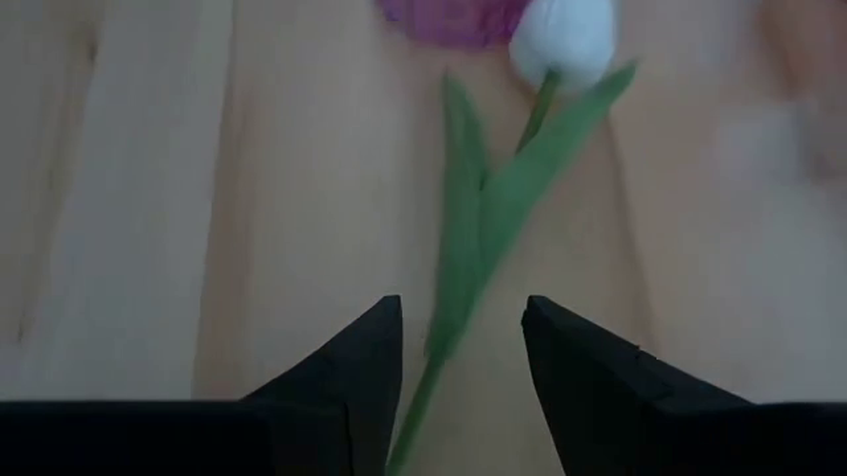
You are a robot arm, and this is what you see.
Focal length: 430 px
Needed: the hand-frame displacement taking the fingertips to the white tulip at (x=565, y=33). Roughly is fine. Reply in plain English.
You'd move 3 cm to the right, 7 cm up and 6 cm forward.
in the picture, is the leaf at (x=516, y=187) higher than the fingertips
Yes.
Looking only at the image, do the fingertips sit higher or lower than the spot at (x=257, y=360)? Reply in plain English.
In the image, the fingertips appear higher than the spot at (x=257, y=360).
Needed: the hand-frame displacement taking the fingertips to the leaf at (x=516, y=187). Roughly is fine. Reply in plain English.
You'd move 2 cm to the right, 2 cm up and 4 cm forward.
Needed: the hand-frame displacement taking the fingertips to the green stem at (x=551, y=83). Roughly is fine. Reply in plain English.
You'd move 3 cm to the right, 5 cm up and 6 cm forward.
